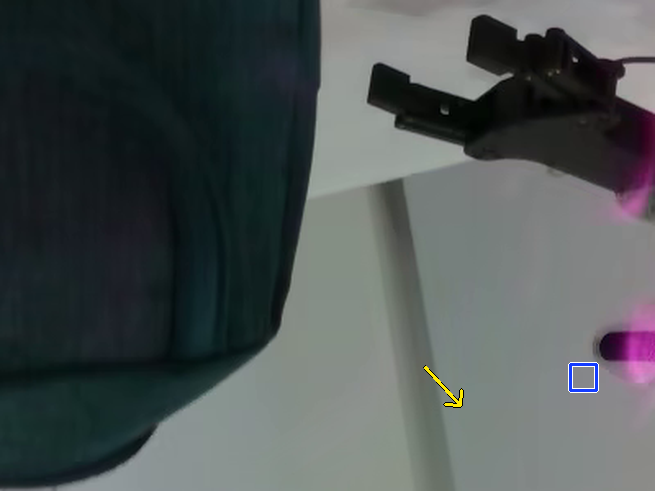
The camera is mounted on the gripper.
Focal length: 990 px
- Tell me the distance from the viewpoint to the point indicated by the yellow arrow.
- 140 cm
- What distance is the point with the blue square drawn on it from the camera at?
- 143 cm
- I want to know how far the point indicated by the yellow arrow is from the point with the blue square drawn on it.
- 19 cm
